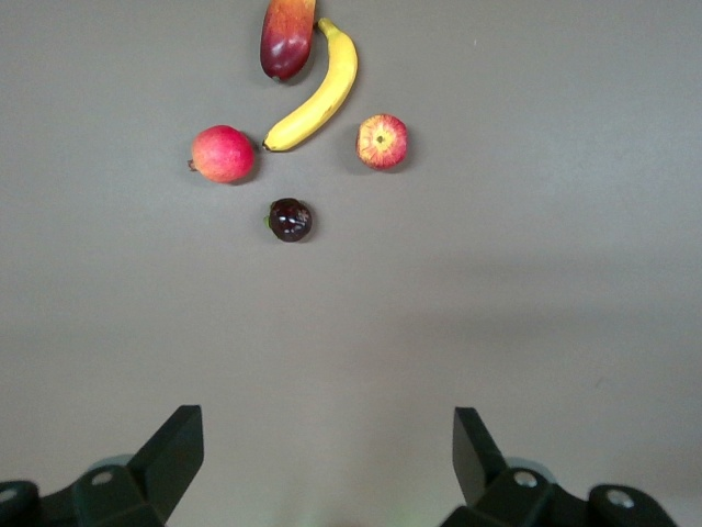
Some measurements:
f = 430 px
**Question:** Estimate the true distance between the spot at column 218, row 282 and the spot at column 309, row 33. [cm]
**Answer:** 36.9

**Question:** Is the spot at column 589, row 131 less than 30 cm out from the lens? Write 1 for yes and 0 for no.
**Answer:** 0

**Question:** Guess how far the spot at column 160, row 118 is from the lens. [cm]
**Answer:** 60.6

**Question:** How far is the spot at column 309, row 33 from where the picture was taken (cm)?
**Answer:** 55.2

